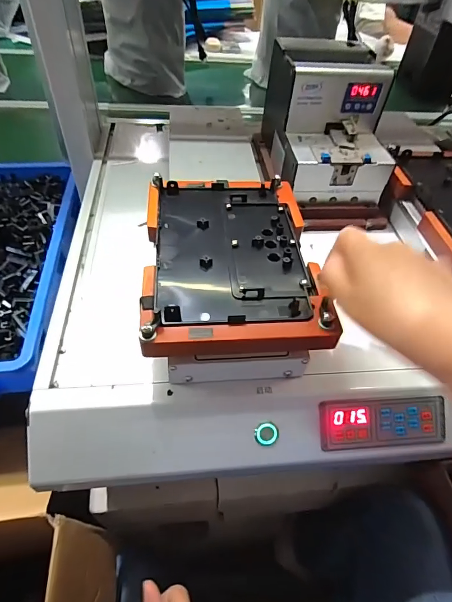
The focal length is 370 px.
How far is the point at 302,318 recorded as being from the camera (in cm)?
30.0

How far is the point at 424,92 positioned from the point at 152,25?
0.880 meters

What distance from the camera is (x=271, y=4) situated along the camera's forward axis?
104.4 cm

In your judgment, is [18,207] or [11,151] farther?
[11,151]

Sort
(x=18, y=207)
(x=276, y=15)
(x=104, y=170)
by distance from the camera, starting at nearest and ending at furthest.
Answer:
(x=104, y=170)
(x=18, y=207)
(x=276, y=15)

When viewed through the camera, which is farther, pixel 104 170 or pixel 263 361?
pixel 104 170

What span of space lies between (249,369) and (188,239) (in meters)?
0.136

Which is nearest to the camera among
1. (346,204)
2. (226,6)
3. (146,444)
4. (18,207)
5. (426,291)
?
(426,291)

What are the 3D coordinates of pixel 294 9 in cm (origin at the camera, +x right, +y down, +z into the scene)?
(18.9, -80.3, 101.3)

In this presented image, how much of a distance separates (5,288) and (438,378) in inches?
21.22

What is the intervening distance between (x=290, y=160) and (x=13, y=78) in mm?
1106

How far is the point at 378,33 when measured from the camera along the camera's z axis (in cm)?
141.9

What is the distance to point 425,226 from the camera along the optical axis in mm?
410

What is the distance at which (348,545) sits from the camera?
1.845 ft

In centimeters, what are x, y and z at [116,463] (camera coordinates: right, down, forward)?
(-9.0, 13.4, 30.4)

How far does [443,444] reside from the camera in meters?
0.336

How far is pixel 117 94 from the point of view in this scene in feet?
3.845

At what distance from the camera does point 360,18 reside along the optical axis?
1457mm

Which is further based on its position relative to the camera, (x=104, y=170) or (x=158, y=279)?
(x=104, y=170)

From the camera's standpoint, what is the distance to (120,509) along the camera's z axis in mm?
576

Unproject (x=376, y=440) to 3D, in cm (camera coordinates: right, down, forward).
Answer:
(13.5, 12.5, 32.9)

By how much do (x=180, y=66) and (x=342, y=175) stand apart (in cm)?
92.4

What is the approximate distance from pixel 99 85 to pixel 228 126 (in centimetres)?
80.3
